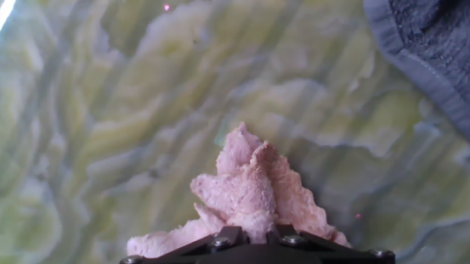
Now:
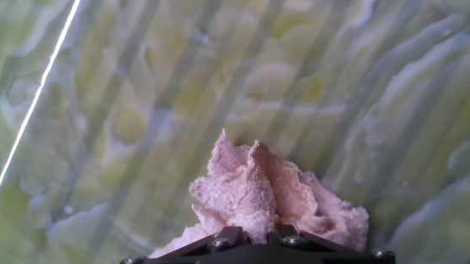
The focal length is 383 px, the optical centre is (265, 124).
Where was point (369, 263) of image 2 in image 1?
on the gripper
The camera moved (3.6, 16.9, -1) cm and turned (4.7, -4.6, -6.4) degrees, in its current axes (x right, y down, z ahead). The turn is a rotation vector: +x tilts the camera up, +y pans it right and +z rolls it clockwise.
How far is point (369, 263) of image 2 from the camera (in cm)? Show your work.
Match in image 1: it moves with the camera, so can't triangulate
Estimated depth ≈ 11.8 cm
